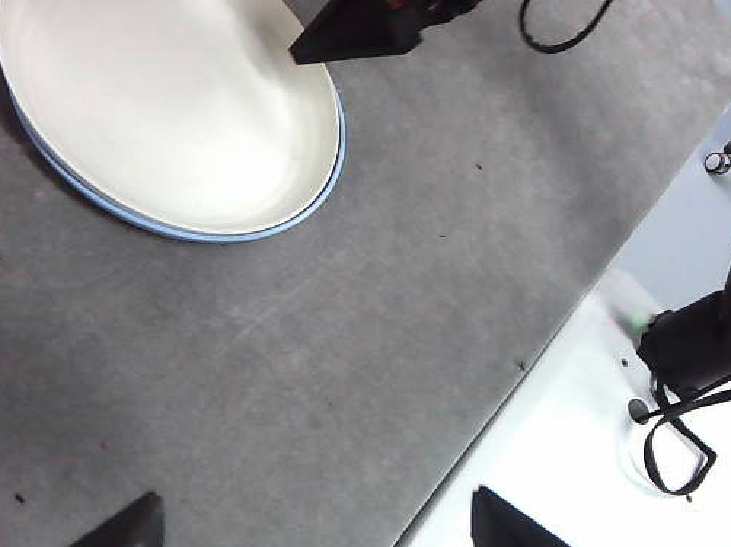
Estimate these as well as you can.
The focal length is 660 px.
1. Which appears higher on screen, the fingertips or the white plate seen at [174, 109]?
the white plate seen at [174, 109]
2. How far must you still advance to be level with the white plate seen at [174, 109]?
32.5 cm
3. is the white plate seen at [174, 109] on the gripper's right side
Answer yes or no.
no
